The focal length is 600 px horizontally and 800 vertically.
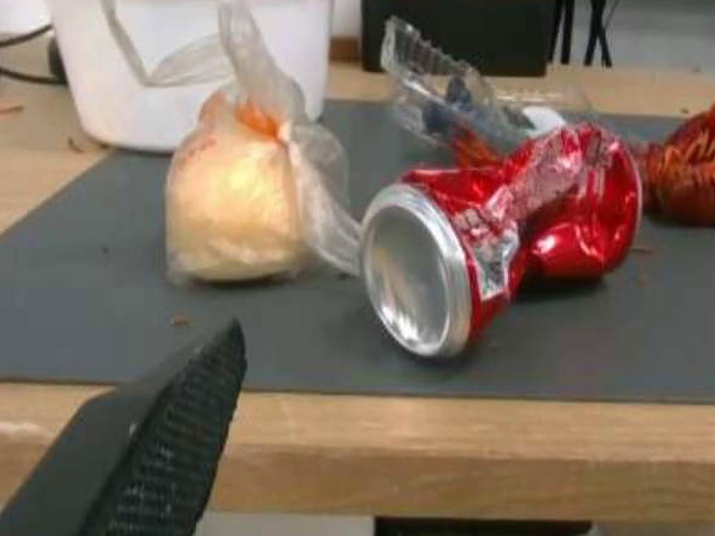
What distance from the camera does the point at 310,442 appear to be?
21.1 centimetres

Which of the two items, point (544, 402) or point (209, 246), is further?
point (209, 246)

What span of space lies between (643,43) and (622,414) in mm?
2793

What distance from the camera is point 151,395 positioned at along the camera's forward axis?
0.10 meters

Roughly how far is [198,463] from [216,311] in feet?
0.57

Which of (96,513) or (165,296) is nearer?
(96,513)

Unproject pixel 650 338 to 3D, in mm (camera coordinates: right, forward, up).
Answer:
(130, 248, -24)

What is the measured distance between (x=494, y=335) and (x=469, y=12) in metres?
0.49

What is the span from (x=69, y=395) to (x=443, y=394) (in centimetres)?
13.8

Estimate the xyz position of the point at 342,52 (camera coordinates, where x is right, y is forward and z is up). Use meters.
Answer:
(-0.017, 0.766, 0.207)

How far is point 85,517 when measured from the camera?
3.02 inches

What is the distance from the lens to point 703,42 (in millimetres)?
2544

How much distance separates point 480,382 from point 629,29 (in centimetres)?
276.8

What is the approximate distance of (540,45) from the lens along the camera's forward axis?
691 mm

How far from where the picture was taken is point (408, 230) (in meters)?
0.22

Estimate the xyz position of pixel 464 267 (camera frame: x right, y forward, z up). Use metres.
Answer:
(0.039, 0.210, 0.000)

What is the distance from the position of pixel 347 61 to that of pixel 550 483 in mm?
605

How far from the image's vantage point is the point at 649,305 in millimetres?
270

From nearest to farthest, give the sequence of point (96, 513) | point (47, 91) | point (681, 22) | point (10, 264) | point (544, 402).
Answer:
1. point (96, 513)
2. point (544, 402)
3. point (10, 264)
4. point (47, 91)
5. point (681, 22)

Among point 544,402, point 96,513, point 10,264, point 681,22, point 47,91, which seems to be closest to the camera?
point 96,513

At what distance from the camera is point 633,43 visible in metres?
2.59

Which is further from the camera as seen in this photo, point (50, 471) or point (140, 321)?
point (140, 321)

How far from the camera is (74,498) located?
7.9 centimetres
